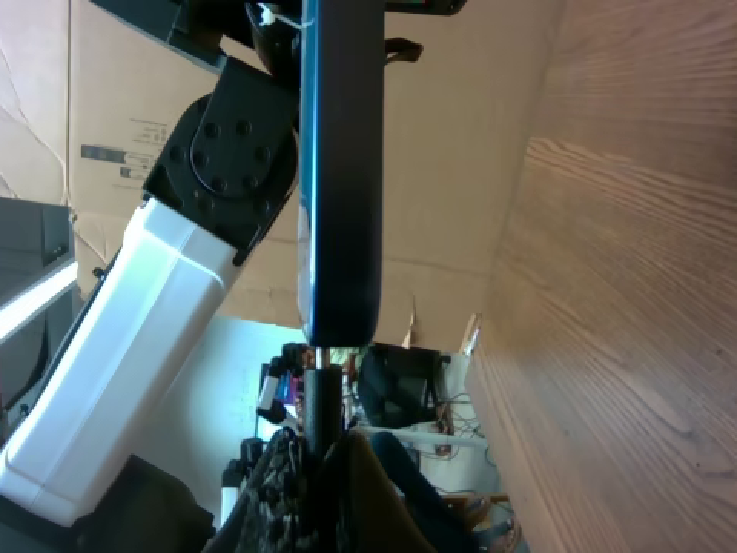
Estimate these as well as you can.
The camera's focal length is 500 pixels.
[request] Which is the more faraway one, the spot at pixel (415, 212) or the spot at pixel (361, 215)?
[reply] The spot at pixel (415, 212).
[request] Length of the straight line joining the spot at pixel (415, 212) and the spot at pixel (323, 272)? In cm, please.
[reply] 73.3 centimetres.
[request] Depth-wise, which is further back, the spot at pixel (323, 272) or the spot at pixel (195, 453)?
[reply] The spot at pixel (195, 453).
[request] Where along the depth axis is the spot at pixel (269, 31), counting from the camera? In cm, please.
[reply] 19.3 centimetres.
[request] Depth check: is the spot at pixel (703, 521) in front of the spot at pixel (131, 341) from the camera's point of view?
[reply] Nope.
